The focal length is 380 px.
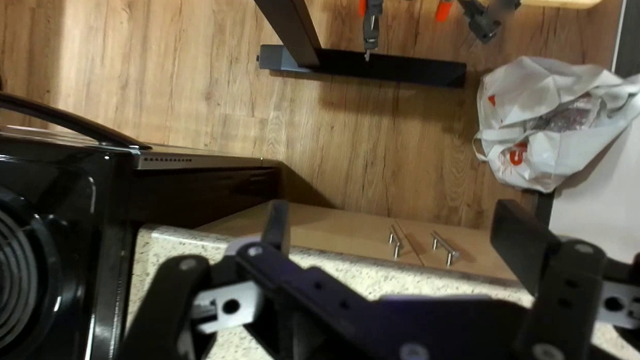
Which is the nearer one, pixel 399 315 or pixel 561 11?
pixel 399 315

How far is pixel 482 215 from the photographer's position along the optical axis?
128.1 centimetres

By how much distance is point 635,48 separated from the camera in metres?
1.242

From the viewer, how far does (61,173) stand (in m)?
0.444

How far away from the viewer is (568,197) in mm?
1113

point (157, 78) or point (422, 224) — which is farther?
point (157, 78)

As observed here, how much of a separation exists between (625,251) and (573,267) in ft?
3.141

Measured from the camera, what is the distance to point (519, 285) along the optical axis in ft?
1.458

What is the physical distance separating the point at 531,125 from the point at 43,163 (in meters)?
1.031

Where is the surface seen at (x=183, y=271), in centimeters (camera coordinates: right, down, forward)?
(-3.8, 2.5, 10.4)

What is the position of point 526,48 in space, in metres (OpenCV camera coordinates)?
(0.703, -0.449, 1.273)

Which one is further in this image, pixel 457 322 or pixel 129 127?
pixel 129 127

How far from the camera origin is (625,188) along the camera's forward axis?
2.865 ft

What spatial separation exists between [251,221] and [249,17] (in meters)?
0.838

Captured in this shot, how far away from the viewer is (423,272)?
0.459m

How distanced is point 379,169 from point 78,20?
4.064 ft

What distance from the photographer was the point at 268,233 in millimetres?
130
